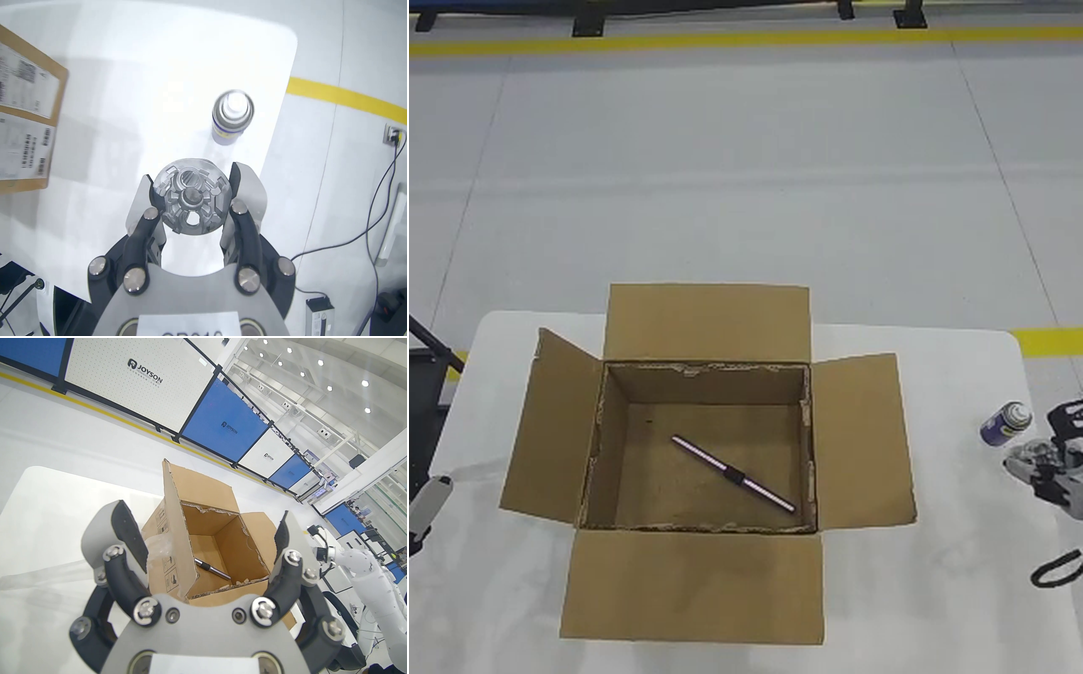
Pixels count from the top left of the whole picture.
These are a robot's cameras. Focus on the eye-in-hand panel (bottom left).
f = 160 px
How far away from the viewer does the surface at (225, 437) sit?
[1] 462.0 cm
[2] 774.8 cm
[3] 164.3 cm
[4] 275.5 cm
4
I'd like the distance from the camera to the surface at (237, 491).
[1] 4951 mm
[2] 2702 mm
2
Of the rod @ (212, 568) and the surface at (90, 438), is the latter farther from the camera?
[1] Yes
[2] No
1
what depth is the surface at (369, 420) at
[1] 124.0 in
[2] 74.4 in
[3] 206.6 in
3
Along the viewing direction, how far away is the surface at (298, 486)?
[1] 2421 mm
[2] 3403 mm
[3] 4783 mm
3
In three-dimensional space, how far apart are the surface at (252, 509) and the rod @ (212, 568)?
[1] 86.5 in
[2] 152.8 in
1
